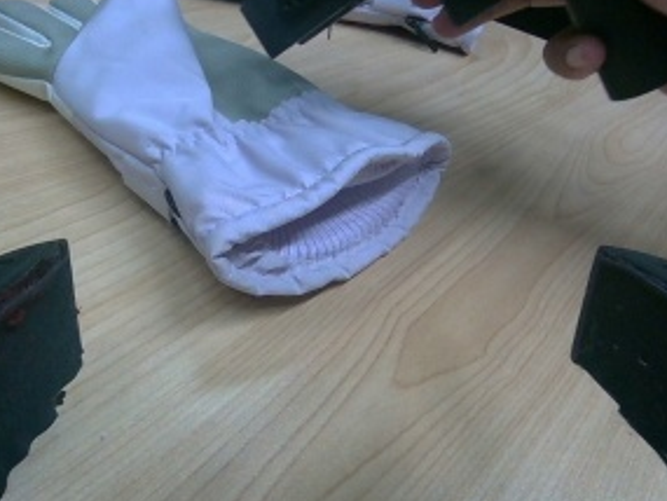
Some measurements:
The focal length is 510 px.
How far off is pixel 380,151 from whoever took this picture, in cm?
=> 17.3 centimetres
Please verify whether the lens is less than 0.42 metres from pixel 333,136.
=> Yes
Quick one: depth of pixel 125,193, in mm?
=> 191 millimetres
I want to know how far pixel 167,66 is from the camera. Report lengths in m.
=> 0.192 metres
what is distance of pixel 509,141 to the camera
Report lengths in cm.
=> 28.6 centimetres
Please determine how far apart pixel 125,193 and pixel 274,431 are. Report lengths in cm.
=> 11.2 centimetres
